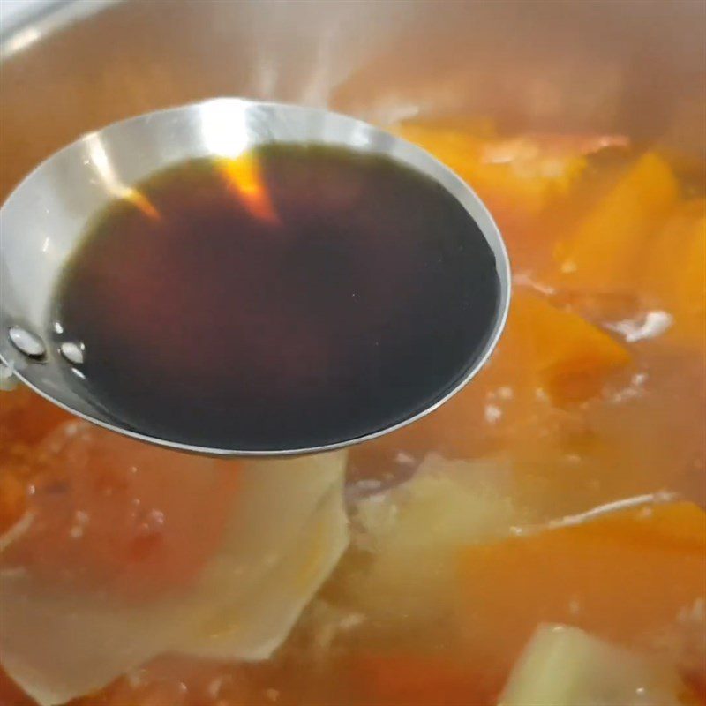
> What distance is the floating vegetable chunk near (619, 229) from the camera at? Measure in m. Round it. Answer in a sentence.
The camera is separated from the floating vegetable chunk near (619, 229) by 0.21 m.
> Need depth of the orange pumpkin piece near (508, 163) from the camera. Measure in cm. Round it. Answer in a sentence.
The orange pumpkin piece near (508, 163) appears at a camera distance of 22 cm.
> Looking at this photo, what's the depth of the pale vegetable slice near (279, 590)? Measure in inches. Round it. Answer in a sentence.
From the viewpoint of this photo, the pale vegetable slice near (279, 590) is 7 in away.
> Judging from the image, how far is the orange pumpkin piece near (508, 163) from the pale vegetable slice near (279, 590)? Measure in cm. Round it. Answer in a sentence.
distance from the orange pumpkin piece near (508, 163) to the pale vegetable slice near (279, 590) is roughly 8 cm
